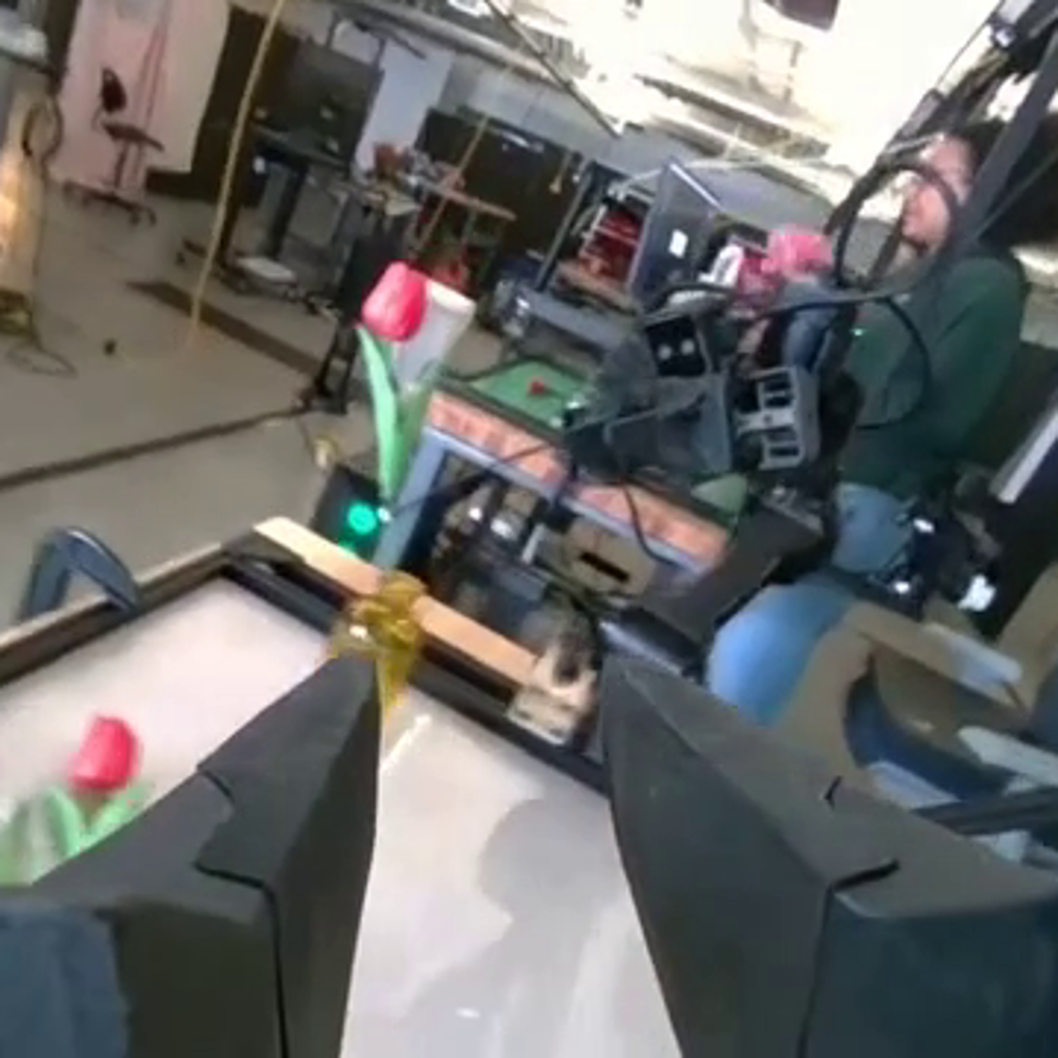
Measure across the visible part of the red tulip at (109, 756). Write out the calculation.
Actual span ≈ 4.0 cm
Edges: (92, 791), (125, 725)
Span in pixels = √((125 − 92)² + (791 − 725)²) = 74 px
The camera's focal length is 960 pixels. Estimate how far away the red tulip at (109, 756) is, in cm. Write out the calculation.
Distance = focal length × actual span ÷ span in pixels = 960 × 4.0 ÷ 74 = 51.9 cm
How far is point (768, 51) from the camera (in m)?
4.820
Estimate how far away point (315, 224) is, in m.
5.539
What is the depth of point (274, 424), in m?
4.014
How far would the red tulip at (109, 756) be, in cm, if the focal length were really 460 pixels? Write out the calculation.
Distance = focal length × actual span ÷ span in pixels = 460 × 4.0 ÷ 74 = 24.9 cm
